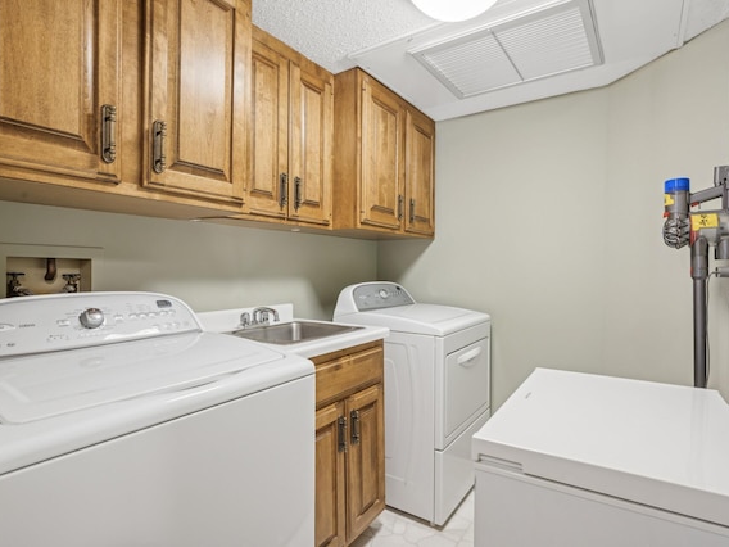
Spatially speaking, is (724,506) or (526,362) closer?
(724,506)

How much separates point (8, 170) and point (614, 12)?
2.10 m

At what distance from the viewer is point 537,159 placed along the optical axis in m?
2.36

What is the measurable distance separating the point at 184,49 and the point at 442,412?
184 centimetres

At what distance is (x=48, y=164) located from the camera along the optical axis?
1032 mm

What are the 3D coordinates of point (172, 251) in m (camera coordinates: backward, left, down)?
(-1.77, 0.84, -0.10)

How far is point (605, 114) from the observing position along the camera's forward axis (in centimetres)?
213

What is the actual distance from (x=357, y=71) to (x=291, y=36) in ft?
1.31

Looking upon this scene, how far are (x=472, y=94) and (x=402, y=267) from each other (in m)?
1.25

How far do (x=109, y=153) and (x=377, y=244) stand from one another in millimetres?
2074

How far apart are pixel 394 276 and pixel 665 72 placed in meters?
1.95

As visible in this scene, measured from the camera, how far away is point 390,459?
2.08 metres

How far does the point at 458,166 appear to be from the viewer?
2.66m

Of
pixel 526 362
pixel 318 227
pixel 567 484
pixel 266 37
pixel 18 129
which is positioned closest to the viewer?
pixel 567 484

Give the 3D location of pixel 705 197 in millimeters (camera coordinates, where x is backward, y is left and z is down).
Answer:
(-1301, -1181, -265)

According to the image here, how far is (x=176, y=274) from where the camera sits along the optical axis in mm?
1780

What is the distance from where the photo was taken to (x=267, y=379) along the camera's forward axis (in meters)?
1.05

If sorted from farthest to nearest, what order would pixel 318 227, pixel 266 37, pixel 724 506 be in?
1. pixel 318 227
2. pixel 266 37
3. pixel 724 506

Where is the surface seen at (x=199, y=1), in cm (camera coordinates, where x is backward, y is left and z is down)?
(-134, 55, -91)

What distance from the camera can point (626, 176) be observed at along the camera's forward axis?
2035 millimetres

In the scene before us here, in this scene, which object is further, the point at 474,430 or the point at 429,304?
the point at 429,304

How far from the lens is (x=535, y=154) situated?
7.76 feet
